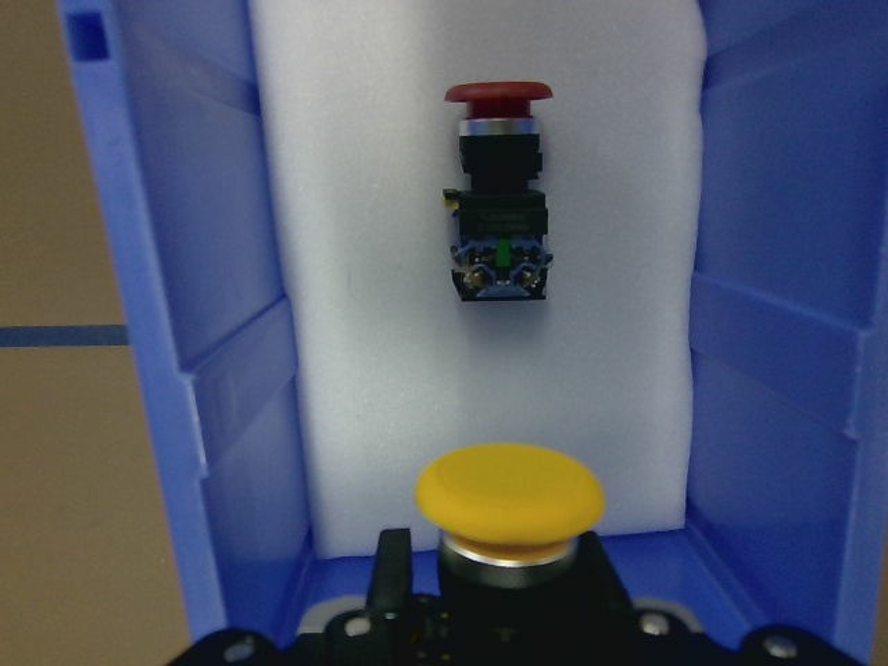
A gripper closing on the yellow-capped button at column 507, row 498 needs an opening of about 4.2 centimeters.
From the look of it, the yellow-capped button at column 507, row 498 is 13.8 centimeters from the camera.
Going straight from the yellow-capped button at column 507, row 498 to the red-capped button at column 491, row 97 covers 14.2 centimeters.
